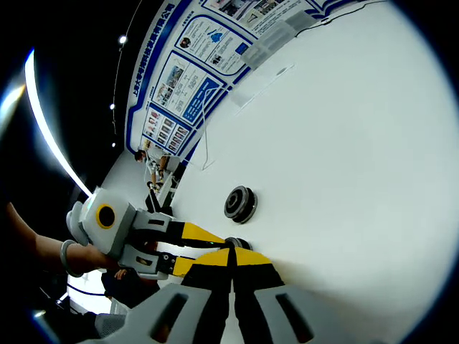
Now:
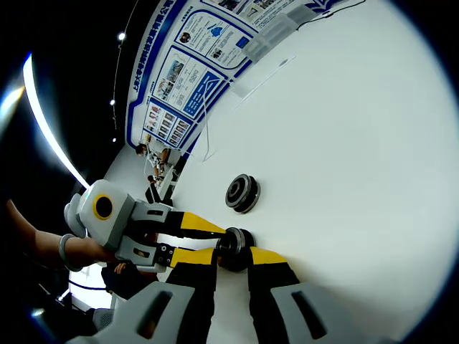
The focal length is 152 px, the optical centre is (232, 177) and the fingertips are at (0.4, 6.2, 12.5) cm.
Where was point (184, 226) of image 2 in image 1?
[185, 236]
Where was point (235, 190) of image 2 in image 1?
[233, 201]
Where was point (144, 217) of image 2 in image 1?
[145, 226]
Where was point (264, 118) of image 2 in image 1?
[261, 128]
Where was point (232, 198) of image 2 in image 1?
[231, 209]
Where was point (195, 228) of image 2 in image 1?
[195, 238]
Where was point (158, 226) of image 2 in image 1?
[159, 235]
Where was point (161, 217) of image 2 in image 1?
[162, 227]
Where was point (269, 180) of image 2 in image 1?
[265, 190]
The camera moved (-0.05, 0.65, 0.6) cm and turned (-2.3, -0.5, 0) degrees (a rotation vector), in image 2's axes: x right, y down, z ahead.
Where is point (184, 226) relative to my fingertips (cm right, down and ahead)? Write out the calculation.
In image 1: (185, 236)
Lens distortion: small
Corrected for the turn = (185, 236) rotated by (2.3, 0.5, 0) degrees = (187, 229)
Disparity in x = 187 - 184 = 3 px, too small to triangulate
Depth by eye: about 13.9 cm
Right of the camera: about -4.7 cm
Down from the camera: about 4.9 cm
Offset = (right, down, depth) - fingertips = (-4.7, 4.9, 13.9) - (0.4, 6.2, 12.5) = (-5.1, -1.3, 1.4) cm
Between the fingers? no
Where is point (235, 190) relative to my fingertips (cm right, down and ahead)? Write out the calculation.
In image 1: (233, 201)
Lens distortion: small
Corrected for the turn = (233, 201) rotated by (2.3, 0.5, 0) degrees = (234, 195)
Disparity in y = 195 - 190 = 5 px, too small to triangulate
Depth by eye: about 17.6 cm
Right of the camera = (x - centre x) * depth / focal length = (235 - 232) * 17.6 / 152 = 0.3 cm
Down from the camera = (y - centre y) * depth / focal length = (190 - 177) * 17.6 / 152 = 1.5 cm
Offset = (right, down, depth) - fingertips = (0.3, 1.5, 17.6) - (0.4, 6.2, 12.5) = (-0.1, -4.7, 5.1) cm
Between the fingers? no
